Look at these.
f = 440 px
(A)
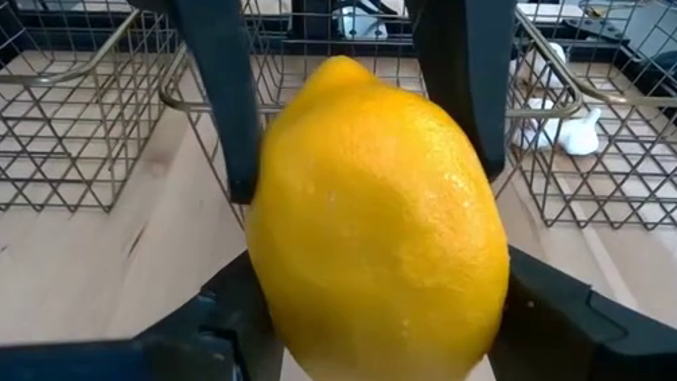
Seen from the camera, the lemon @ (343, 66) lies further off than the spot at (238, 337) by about 2.4 centimetres.
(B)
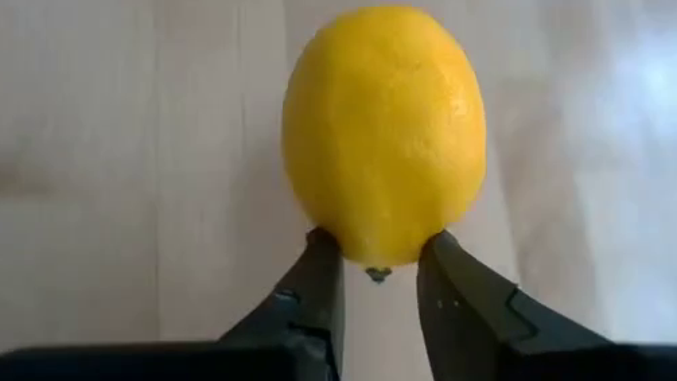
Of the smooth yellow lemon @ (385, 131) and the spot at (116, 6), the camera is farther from the spot at (116, 6).
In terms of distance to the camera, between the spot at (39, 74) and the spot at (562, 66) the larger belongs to the spot at (562, 66).
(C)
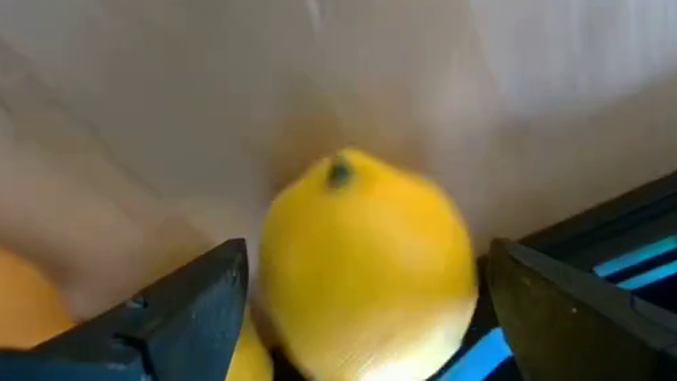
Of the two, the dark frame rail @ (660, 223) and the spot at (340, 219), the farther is the dark frame rail @ (660, 223).
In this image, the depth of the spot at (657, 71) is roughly 11.1 centimetres.
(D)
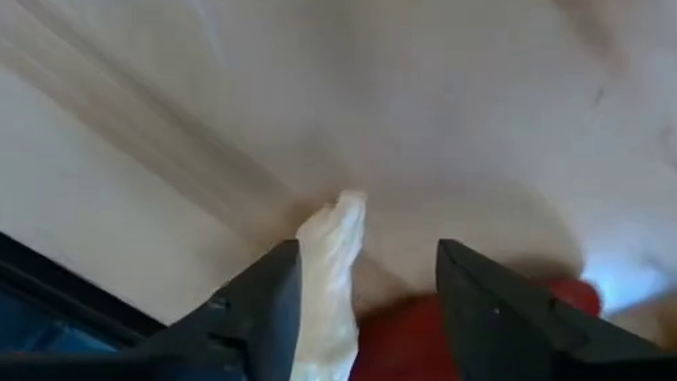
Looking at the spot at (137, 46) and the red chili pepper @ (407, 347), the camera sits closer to the spot at (137, 46).
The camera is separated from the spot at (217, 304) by 7.1 centimetres.
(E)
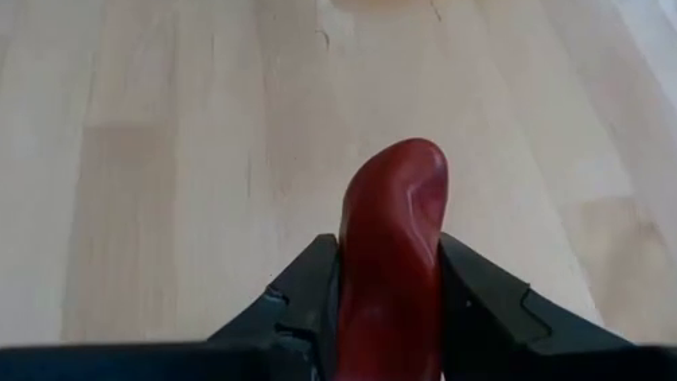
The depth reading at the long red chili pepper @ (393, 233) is 8.9 centimetres.
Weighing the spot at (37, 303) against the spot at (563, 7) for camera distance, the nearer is the spot at (37, 303).
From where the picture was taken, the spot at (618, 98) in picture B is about 24.2 centimetres away.
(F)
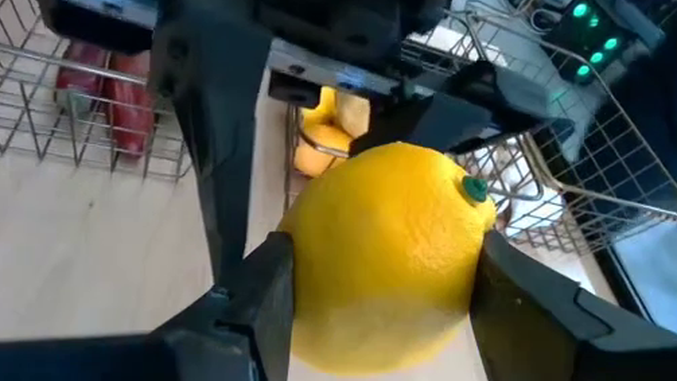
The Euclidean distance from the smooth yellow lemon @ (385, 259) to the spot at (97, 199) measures 31.0 centimetres.
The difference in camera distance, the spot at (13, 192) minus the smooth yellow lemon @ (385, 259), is 22.0 centimetres.
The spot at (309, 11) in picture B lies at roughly 17.5 centimetres from the camera.
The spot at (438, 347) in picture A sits 7.1 centimetres from the camera.
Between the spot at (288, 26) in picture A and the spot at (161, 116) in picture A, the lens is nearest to the spot at (161, 116) in picture A.
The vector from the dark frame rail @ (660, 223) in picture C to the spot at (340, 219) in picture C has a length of 9.8 centimetres.
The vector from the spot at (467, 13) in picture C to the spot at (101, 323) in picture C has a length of 9.5 centimetres.
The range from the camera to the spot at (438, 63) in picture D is 9.5 centimetres.
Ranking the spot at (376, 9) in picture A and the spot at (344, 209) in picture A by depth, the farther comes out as the spot at (376, 9) in picture A.
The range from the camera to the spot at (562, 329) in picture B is 6.2 centimetres.
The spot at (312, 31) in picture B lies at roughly 17.4 centimetres from the camera.
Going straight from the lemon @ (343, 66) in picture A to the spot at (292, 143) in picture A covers 2.3 centimetres.
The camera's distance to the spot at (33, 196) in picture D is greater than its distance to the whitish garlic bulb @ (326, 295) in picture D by 2.3 centimetres.
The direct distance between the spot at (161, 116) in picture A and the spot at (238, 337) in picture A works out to 40.1 centimetres.
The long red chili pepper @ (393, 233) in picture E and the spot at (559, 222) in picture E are 15.6 centimetres apart.
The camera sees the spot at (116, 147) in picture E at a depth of 21.4 centimetres.
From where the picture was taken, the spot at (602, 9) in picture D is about 8.4 centimetres away.
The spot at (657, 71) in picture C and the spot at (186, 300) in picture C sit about 12.4 centimetres from each other.
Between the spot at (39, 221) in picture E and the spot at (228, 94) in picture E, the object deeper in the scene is the spot at (228, 94) in picture E.
